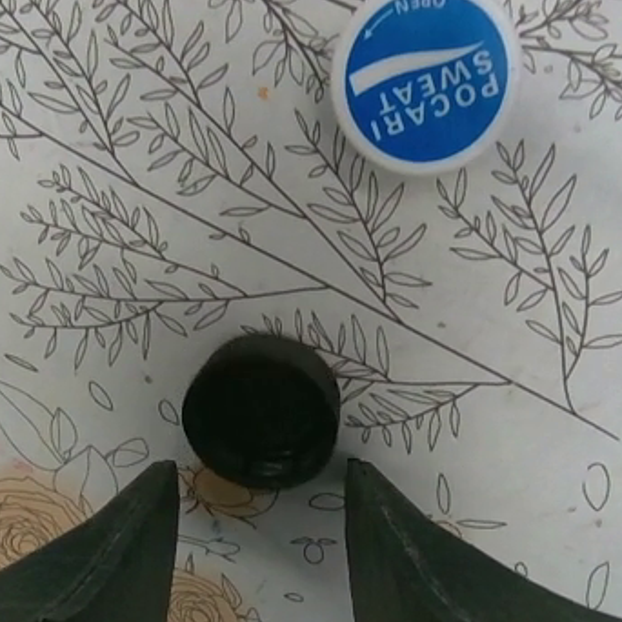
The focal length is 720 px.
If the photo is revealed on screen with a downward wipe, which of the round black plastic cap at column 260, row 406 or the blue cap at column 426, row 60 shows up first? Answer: the blue cap
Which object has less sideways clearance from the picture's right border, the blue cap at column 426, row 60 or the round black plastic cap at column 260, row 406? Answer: the blue cap
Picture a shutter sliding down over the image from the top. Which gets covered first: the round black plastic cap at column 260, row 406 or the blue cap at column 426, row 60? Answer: the blue cap
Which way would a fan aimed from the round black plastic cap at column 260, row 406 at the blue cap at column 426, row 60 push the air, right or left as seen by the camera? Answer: right
